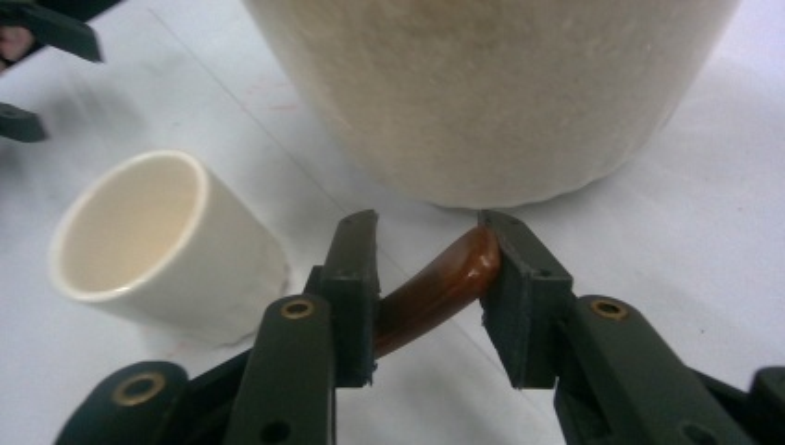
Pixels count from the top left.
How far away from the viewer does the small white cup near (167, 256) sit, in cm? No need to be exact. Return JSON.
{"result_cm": 13}
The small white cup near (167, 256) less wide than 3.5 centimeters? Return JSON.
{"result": false}
